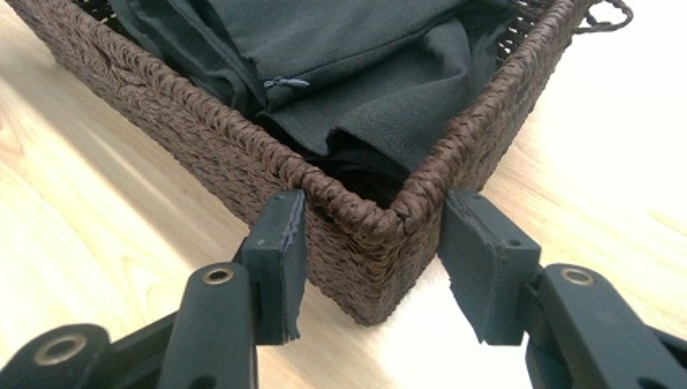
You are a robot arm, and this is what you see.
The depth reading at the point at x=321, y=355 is 18.6cm.
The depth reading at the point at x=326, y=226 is 12.1cm.
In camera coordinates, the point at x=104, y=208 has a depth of 24.0cm.
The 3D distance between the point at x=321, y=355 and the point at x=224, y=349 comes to 14.9cm.
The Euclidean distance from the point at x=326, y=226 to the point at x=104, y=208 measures 19.8cm.
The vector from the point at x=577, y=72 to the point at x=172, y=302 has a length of 35.3cm.
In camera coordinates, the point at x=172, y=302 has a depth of 20.4cm.
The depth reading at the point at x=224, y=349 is 5.1cm.
